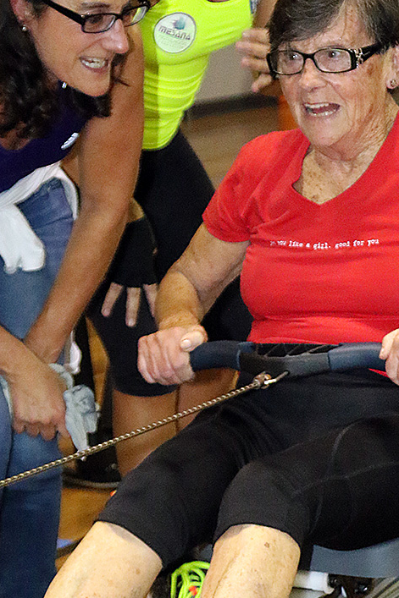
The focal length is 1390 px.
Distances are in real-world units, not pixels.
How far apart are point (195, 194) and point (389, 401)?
1044 mm

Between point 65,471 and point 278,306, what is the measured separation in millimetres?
1616

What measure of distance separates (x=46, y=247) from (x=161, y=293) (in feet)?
0.75

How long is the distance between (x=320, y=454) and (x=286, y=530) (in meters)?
0.15

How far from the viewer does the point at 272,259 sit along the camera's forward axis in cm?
222

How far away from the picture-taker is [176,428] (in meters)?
3.36

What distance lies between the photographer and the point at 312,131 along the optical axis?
2155 mm

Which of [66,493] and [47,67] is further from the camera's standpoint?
[66,493]

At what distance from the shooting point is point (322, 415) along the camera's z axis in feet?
6.80

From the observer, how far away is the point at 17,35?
2.13m

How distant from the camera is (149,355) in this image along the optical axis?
2192 mm

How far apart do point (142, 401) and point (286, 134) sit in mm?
836

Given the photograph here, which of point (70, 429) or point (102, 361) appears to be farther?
point (102, 361)

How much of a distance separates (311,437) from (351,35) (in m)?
0.61

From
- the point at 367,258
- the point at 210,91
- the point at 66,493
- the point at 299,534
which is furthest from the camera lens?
the point at 210,91

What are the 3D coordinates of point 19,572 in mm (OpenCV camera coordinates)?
(-314, 478, 2437)

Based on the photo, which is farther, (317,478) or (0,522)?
(0,522)

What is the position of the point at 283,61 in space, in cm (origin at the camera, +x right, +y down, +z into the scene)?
(13, -37, 216)

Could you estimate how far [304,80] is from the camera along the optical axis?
7.00 feet

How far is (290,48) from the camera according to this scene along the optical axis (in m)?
2.14

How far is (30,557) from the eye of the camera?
7.99 ft

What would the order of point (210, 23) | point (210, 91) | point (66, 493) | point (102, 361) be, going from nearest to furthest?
point (210, 23)
point (66, 493)
point (102, 361)
point (210, 91)

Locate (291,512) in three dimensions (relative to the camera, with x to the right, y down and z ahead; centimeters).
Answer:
(12, 28, 180)
